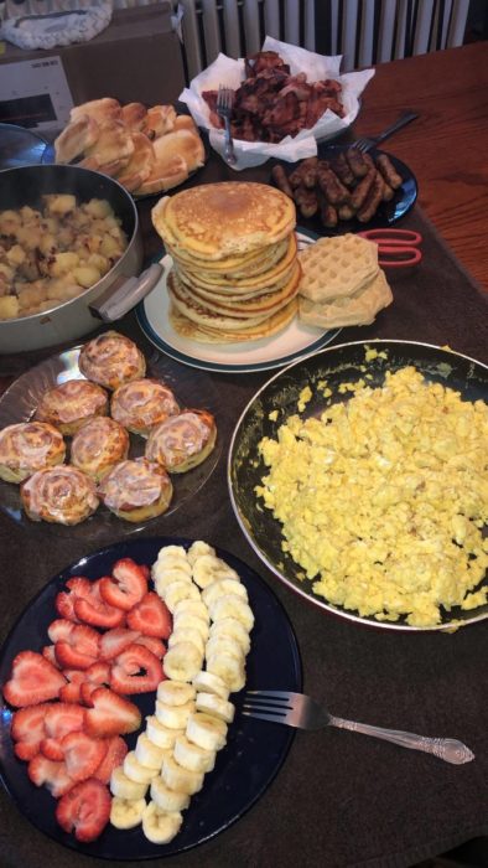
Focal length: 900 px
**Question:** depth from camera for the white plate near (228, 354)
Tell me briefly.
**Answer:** The white plate near (228, 354) sits about 1052 mm away.

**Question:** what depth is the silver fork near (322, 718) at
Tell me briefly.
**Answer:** Close to 788 mm.

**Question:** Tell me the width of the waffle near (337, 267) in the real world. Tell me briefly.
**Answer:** About 100 mm.

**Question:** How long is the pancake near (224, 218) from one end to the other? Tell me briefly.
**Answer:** That's around 160 mm.

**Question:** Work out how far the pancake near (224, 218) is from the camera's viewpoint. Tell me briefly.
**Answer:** Roughly 998 mm.

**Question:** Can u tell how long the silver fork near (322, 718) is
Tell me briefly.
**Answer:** I'd say 206 mm.

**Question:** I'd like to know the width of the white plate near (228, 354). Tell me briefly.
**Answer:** 225 mm, roughly.

